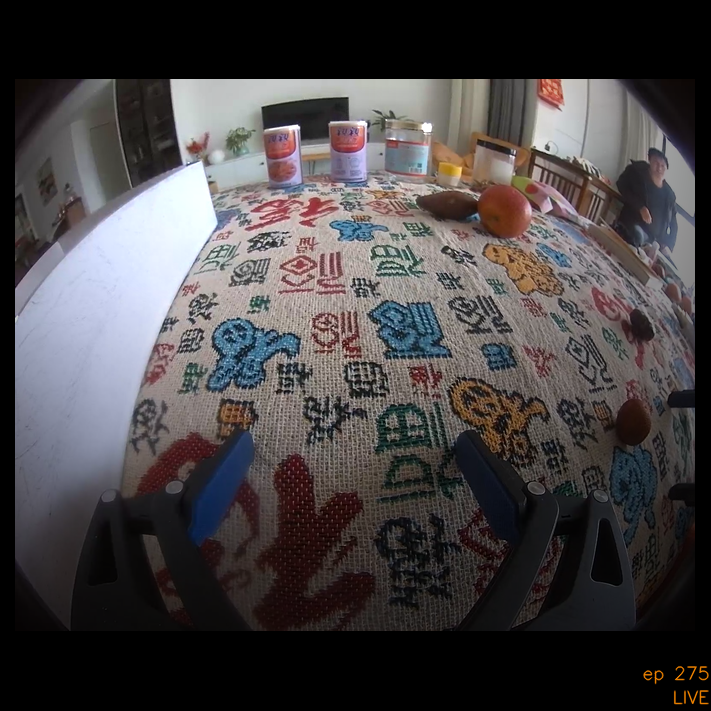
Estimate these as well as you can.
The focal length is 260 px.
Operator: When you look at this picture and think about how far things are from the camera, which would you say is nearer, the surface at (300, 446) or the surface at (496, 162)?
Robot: The surface at (300, 446)
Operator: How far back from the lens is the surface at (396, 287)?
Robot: About 18.6 cm
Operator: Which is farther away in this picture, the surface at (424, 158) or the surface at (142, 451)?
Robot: The surface at (424, 158)
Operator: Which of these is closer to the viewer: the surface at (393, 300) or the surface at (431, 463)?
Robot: The surface at (431, 463)
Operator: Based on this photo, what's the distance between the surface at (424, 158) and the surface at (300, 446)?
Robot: About 49.3 cm
